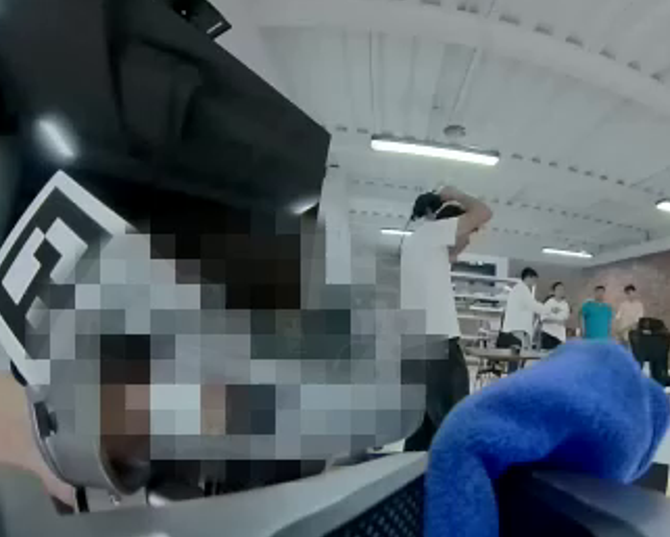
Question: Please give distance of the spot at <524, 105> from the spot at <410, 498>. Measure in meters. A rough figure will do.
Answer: approx. 3.1 meters

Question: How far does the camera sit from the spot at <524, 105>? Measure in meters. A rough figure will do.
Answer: approx. 2.3 meters

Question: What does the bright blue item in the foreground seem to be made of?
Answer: It seems to be made of soft, fuzzy fabric, like a towel.

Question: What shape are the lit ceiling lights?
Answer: They are long, thin and straight, like bars.

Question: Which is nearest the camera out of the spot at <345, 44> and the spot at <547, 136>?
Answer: the spot at <345, 44>

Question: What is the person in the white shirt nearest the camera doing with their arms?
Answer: They are holding their arms raised up by their head.

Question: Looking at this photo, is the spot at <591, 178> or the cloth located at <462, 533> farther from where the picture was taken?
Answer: the spot at <591, 178>

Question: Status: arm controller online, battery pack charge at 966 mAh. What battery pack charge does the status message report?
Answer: 966 mAh

